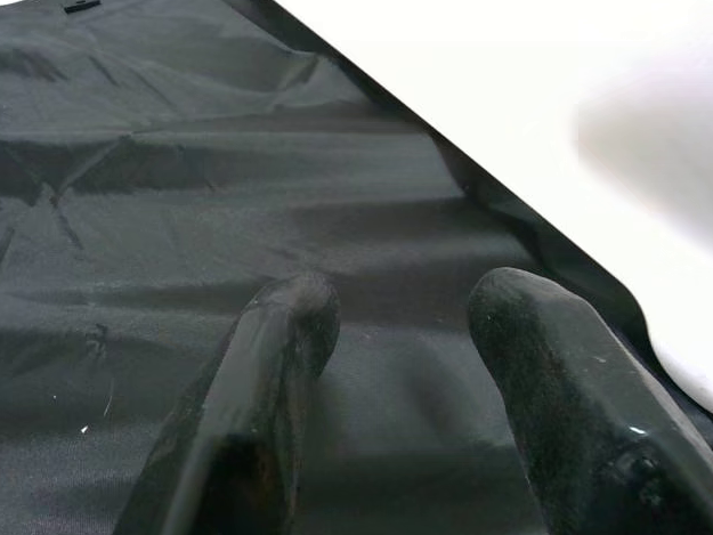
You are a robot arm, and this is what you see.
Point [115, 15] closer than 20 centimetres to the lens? no
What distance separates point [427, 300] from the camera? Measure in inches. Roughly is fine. about 7 inches
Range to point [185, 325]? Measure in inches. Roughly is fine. about 7 inches
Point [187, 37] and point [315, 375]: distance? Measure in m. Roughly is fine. about 0.35 metres
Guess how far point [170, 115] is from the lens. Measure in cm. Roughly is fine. about 29 centimetres
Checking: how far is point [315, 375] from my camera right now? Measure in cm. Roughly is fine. about 9 centimetres
